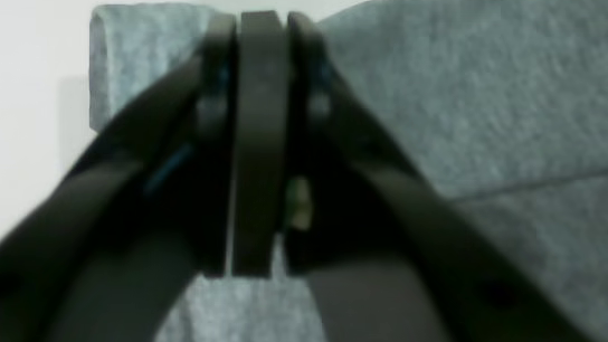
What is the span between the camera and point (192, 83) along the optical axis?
0.10 m

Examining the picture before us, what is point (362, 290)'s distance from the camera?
8.6 cm

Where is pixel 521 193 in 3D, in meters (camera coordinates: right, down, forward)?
(0.068, 0.006, 0.199)

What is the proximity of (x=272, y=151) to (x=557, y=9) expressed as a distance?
0.16m

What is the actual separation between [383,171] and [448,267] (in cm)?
1.9

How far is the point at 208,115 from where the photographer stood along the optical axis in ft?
0.31

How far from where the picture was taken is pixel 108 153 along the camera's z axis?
8.3 centimetres

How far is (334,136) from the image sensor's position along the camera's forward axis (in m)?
0.09

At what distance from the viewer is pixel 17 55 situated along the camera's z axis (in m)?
0.19

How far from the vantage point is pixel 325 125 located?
93mm

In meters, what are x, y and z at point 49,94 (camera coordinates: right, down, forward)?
(-0.085, -0.026, 0.196)

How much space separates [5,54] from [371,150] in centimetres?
15.5

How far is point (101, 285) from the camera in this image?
0.07m

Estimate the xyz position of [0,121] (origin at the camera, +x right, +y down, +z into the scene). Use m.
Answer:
(-0.100, -0.016, 0.194)

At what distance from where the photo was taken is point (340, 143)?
89mm

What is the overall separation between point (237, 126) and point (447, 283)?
43 millimetres
